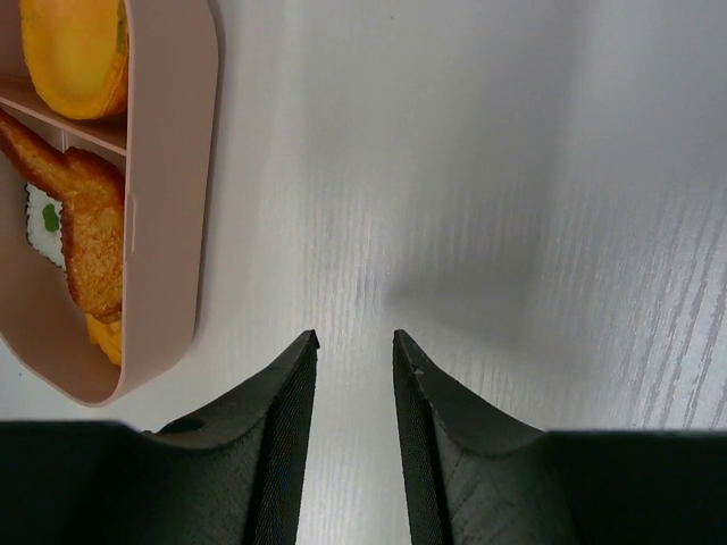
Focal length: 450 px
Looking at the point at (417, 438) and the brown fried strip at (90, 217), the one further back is the brown fried strip at (90, 217).
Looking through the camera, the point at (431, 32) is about 0.133 meters away.
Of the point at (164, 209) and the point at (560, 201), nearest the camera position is the point at (560, 201).
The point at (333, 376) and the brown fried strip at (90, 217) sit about 0.116 meters from each other.
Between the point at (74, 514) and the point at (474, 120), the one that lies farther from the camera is the point at (474, 120).
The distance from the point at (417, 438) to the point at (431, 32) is 0.116 meters.
